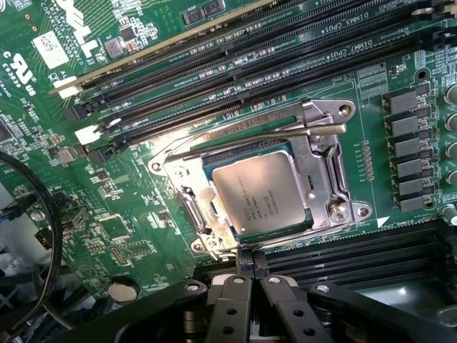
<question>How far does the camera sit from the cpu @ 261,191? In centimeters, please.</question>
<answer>roughly 13.8cm</answer>
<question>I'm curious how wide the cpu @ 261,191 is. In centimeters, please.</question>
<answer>roughly 3.9cm</answer>
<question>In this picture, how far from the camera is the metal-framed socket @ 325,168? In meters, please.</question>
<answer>roughly 0.132m</answer>
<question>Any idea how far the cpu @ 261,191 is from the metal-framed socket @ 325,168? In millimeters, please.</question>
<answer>roughly 32mm</answer>
